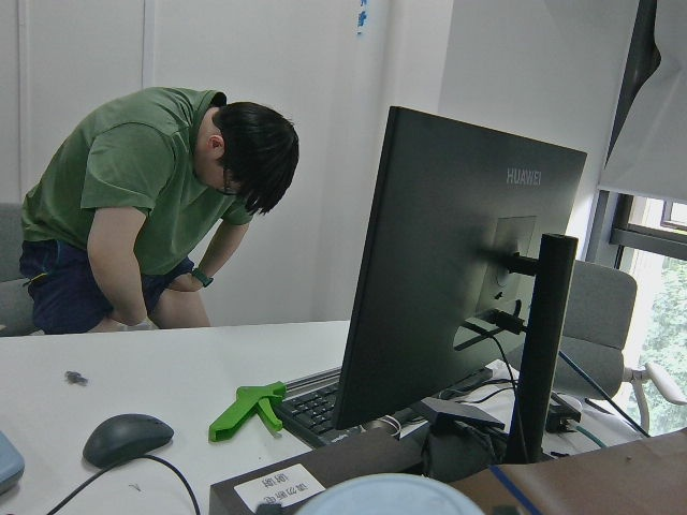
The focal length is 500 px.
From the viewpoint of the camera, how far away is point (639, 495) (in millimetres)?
493

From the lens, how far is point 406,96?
196.8 centimetres

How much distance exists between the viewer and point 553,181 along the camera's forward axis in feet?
2.30

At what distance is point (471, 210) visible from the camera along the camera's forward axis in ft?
1.77

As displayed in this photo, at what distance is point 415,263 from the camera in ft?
1.61

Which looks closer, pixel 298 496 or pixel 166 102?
pixel 298 496

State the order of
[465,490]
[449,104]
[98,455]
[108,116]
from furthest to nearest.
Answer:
[449,104] → [108,116] → [98,455] → [465,490]

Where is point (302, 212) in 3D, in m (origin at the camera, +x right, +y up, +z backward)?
(-0.207, 0.208, -2.403)

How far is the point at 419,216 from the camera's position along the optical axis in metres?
0.47

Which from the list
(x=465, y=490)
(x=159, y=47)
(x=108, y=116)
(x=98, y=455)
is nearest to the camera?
(x=465, y=490)

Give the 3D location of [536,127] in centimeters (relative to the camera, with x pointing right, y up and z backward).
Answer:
(76.8, 51.8, -199.4)

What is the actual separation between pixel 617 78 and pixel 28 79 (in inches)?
92.73

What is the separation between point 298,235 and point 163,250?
1.19 meters

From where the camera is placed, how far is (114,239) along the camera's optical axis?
107.3 cm

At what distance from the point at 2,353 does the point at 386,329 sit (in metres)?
0.72

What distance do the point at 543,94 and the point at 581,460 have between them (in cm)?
175.2

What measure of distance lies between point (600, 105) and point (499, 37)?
0.63 m

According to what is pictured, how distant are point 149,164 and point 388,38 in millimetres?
1297

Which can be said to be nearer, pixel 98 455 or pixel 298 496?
pixel 298 496

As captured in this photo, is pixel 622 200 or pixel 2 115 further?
pixel 622 200

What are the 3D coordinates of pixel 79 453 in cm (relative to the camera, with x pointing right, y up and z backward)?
(-33.2, -24.8, -62.1)

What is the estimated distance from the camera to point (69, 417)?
27.15 inches

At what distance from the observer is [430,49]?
182.0 centimetres
